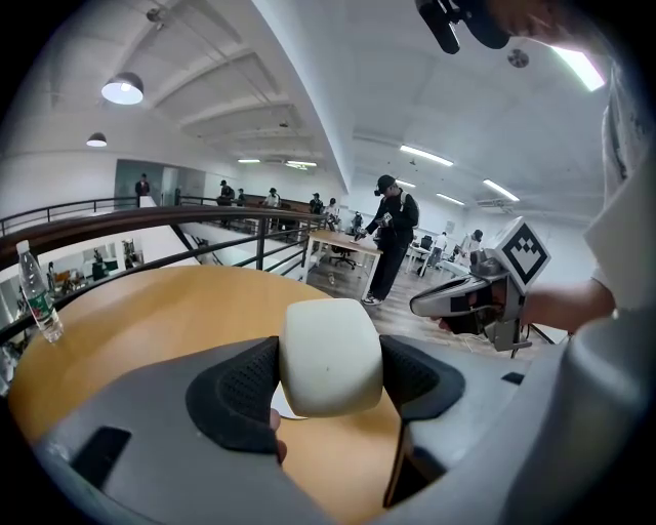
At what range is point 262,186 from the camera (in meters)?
6.631

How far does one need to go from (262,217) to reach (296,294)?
0.936 meters

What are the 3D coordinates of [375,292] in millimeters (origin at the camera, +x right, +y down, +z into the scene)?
(686, 464, 2172)

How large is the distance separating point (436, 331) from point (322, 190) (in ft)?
20.387

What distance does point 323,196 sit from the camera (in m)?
6.265

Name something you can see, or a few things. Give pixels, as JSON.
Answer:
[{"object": "block", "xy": [330, 356]}]

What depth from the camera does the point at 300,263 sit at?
255.4 cm

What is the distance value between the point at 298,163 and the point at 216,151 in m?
3.829

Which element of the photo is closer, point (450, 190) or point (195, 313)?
point (195, 313)

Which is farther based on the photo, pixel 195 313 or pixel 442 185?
pixel 442 185

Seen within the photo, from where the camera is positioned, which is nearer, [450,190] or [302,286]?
[302,286]

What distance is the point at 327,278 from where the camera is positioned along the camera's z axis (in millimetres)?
2687

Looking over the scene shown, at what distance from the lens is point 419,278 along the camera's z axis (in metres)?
3.897

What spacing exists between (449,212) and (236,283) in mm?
8296

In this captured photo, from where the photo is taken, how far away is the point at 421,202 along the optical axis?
600.7 cm

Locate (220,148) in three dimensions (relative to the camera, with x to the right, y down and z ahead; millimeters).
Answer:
(-4834, -5078, 5171)

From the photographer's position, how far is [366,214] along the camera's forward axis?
6430mm

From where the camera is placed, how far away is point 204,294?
411 mm
